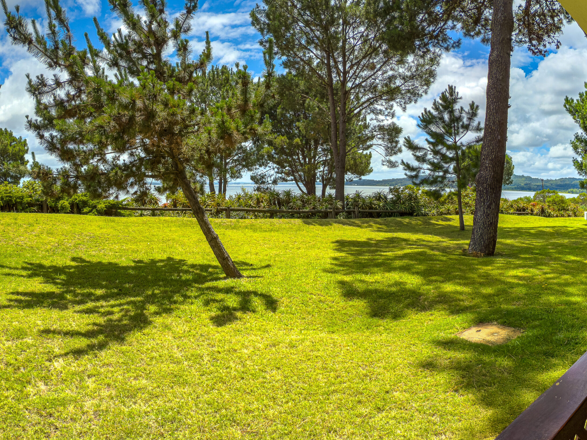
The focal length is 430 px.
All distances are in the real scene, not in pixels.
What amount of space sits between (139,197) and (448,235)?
10.2 metres

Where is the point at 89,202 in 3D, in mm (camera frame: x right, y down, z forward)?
(-6478, -568, 14414)

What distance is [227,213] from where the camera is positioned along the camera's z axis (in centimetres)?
1548

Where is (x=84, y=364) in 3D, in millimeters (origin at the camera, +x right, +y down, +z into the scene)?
(-2011, 1404, 4363)

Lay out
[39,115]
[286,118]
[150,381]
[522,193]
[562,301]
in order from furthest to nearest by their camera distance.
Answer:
1. [522,193]
2. [286,118]
3. [39,115]
4. [562,301]
5. [150,381]

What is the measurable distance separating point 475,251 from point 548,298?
4.12m

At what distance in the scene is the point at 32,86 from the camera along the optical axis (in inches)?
303

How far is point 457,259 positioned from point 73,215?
34.7 feet

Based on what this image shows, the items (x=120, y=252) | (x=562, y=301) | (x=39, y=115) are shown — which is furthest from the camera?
(x=120, y=252)

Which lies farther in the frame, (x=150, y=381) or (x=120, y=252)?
(x=120, y=252)

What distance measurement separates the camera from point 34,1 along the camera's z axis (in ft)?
23.7

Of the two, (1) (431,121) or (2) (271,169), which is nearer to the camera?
(1) (431,121)

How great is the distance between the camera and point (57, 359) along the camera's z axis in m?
4.45

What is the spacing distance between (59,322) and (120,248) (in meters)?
4.50

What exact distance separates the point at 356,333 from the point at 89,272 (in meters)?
5.22

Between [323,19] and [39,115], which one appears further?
[323,19]

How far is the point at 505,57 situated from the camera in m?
9.34

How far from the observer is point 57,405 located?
3.69m

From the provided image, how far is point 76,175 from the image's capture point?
735cm

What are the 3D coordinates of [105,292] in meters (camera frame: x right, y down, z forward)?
(-2.83, 1.10, 6.81)

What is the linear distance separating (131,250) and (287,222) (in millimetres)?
6100

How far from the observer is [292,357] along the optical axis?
14.6 ft

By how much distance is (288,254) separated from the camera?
9.81 metres
